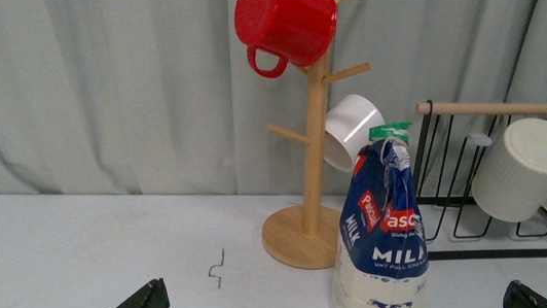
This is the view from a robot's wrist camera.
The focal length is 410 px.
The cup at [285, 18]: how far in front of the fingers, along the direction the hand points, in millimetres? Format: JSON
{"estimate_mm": 295}
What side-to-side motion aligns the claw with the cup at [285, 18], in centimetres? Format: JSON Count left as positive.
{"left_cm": 1.3}
